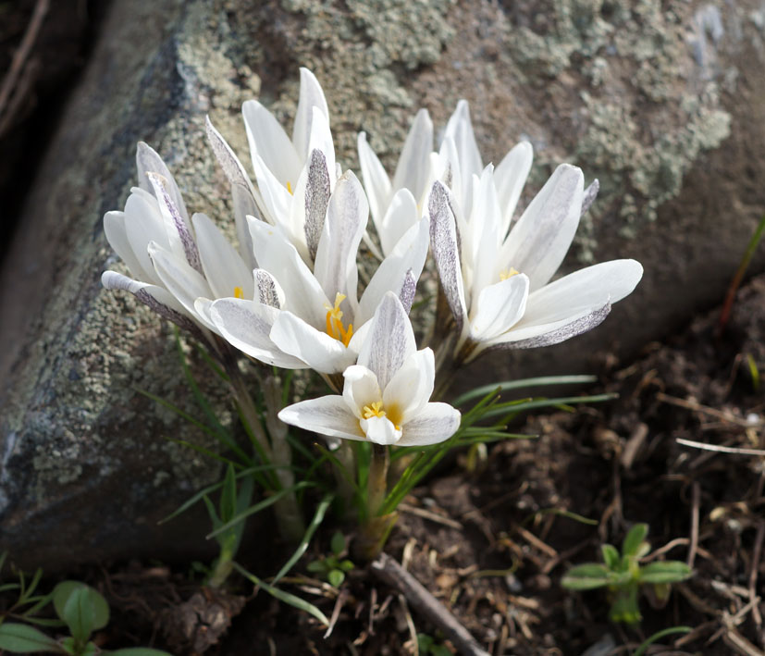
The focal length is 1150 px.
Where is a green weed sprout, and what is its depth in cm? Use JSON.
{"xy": [627, 575], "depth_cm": 26.3}
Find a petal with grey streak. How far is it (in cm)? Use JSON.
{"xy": [447, 251], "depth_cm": 21.3}
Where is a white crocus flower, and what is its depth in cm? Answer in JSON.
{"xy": [321, 291], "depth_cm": 21.3}
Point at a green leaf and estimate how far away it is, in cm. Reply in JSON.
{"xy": [522, 385], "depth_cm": 27.0}
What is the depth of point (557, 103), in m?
0.30
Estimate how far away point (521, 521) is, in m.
0.29
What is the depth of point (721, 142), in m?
0.32
